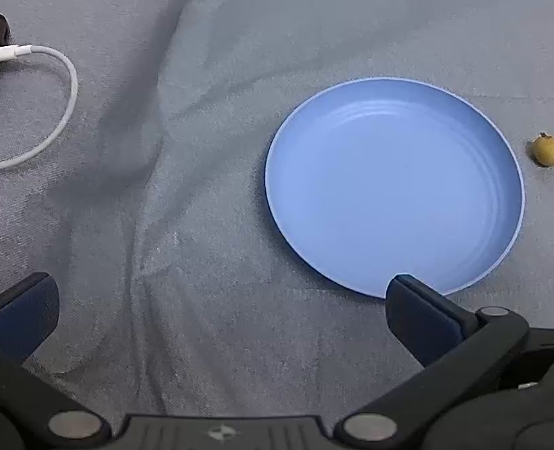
### What's the straight distance from the spot at pixel x=547, y=168 over to the spot at pixel x=550, y=41, in inches? A rough figure will do. Tell me briefly.
Roughly 7 inches in a straight line.

### Determine the additional camera distance of the spot at pixel x=550, y=41 over the spot at pixel x=119, y=50. [inches] A rough figure will do. Tell me briefly.
Something like 6 inches.

### How far off is the spot at pixel x=391, y=61 from whoever took this picture, in inches? A rough figure will do. Tell me briefly.
Roughly 18 inches.

### In the actual world, the spot at pixel x=119, y=50 is how far from the spot at pixel x=209, y=224, in inches? A rough figure will do. Answer in a sentence.
My estimate is 6 inches.

### does the spot at pixel x=209, y=224 exceed 20 inches in distance from the camera
(Y/N)
N.

### how far between the spot at pixel x=333, y=287 and the spot at pixel x=391, y=61
[inches] A rough figure will do. Answer in a sentence.
My estimate is 9 inches.

### How far from the camera would you say the spot at pixel x=95, y=59 is, in inches? A rough figure will do. Answer in a sentence.
The spot at pixel x=95, y=59 sits about 12 inches away.

